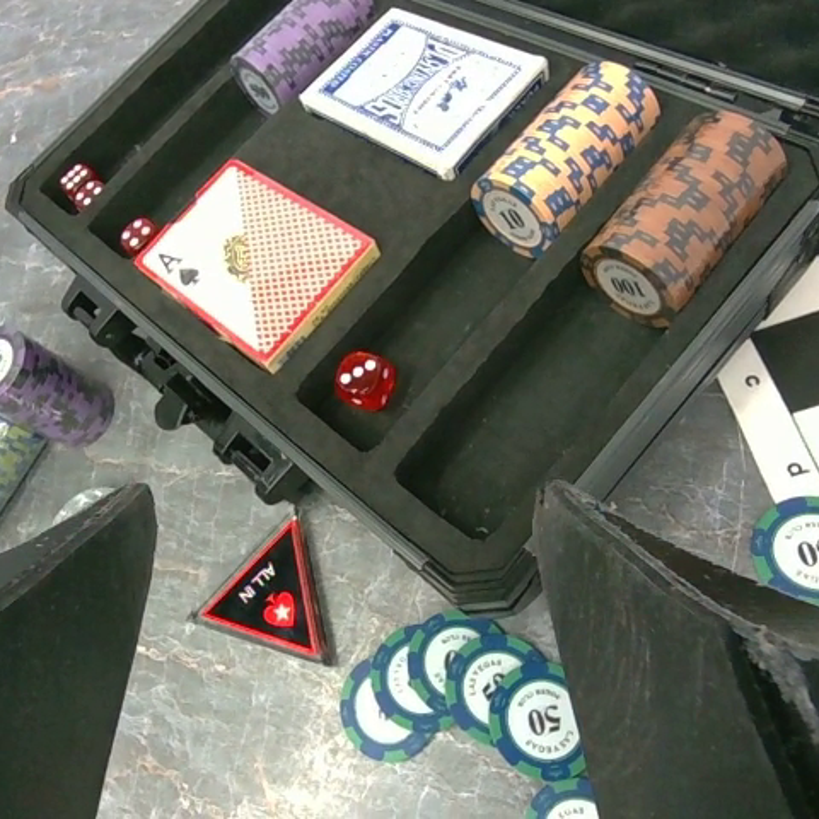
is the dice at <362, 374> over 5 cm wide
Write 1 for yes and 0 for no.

0

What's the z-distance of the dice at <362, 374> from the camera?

27.9 cm.

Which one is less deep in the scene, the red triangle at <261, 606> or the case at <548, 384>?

The case.

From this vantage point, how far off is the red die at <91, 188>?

37.4 cm.

